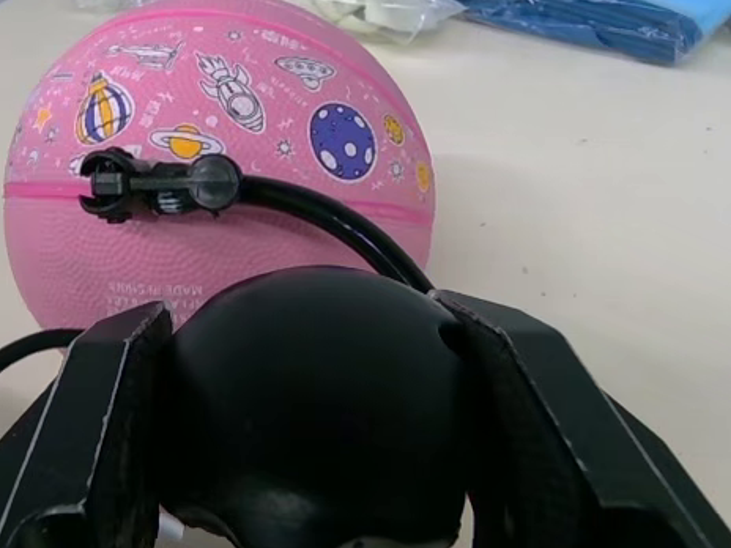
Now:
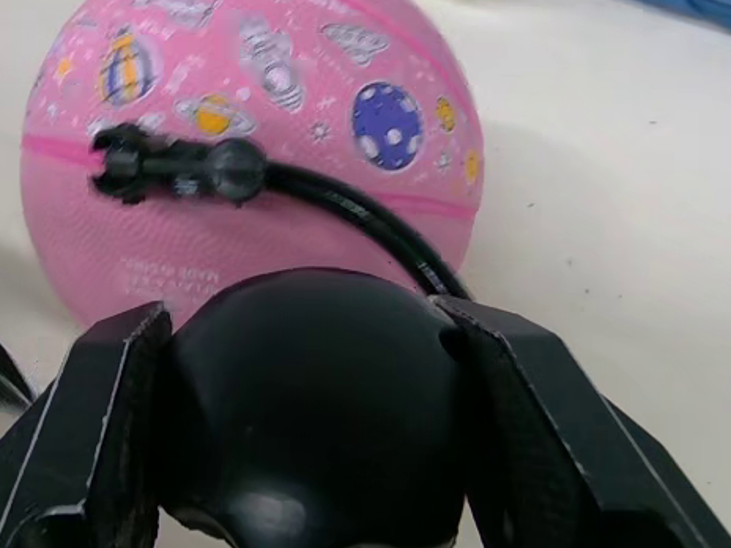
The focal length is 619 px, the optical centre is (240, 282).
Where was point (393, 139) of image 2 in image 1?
[349, 152]
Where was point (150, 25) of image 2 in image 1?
[121, 70]
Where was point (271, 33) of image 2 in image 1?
[231, 68]
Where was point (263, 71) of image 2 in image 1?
[228, 101]
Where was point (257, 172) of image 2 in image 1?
[232, 183]
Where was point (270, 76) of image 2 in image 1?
[234, 104]
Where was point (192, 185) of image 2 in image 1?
[173, 202]
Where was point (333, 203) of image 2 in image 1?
[304, 211]
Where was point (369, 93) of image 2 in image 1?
[323, 114]
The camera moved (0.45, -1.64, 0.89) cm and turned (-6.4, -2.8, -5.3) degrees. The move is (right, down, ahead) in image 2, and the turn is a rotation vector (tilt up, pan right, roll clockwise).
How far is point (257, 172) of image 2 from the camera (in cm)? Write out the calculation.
Same point in image 1: (232, 183)
Lens distortion: small
With the camera's turn undone = (232, 183) rotated by (6.4, 2.8, 5.3) degrees = (275, 112)
Parallax in y = 112 - 172 = -60 px
Pixels from centre = 112 - 282 = -170 px
Depth = (focal length · move down - pixels from centre · move ahead) / parallax = (619 · (-1.64) - (-170) · 0.89) / (-60) = (-1015.16 - (-151.3)) / (-60) = -863.86 / (-60) = 14.4 cm
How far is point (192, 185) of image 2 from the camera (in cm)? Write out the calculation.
Same point in image 1: (173, 202)
Lens distortion: small
With the camera's turn undone = (173, 202) rotated by (6.4, 2.8, 5.3) degrees = (213, 126)
Parallax in y = 126 - 185 = -59 px
Pixels from centre = 126 - 282 = -156 px
Depth = (focal length · move down - pixels from centre · move ahead) / parallax = (619 · (-1.64) - (-156) · 0.89) / (-59) = (-1015.16 - (-138.84)) / (-59) = -876.32 / (-59) = 14.9 cm
